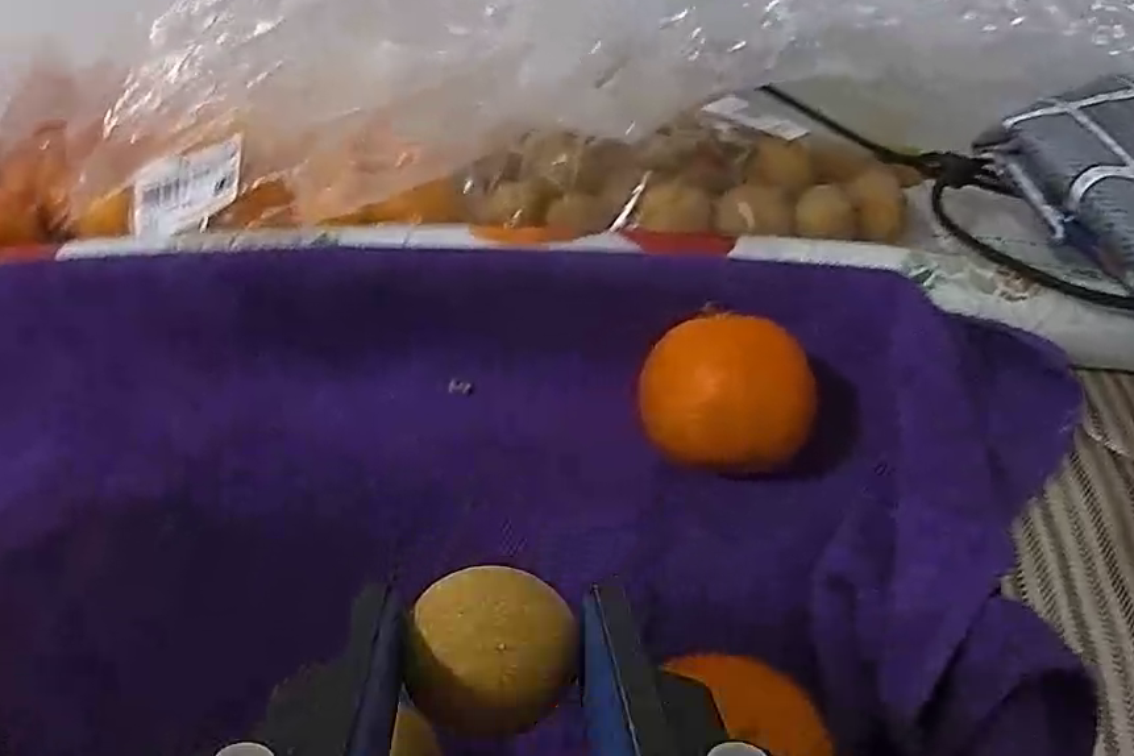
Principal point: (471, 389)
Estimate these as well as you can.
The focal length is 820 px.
Please provide the camera-relative position of the mandarin as an (x, y, z) triple in cm, using the convention x right, y down, z forward.
=> (5.1, -0.3, 17.2)
